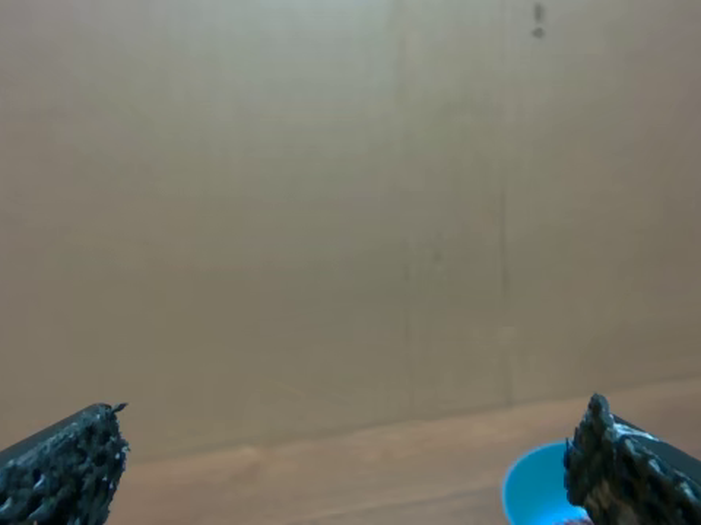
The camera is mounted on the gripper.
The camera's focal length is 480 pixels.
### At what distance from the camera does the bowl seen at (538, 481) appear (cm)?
It's roughly 41.4 cm from the lens.

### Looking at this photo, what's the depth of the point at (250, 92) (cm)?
57.6 cm.

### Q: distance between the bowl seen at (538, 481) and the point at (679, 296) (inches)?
Roughly 18.4 in.

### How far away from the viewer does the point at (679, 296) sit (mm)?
About 708 mm.

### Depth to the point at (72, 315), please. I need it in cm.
The camera is 59.7 cm from the point at (72, 315).

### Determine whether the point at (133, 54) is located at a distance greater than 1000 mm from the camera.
No.

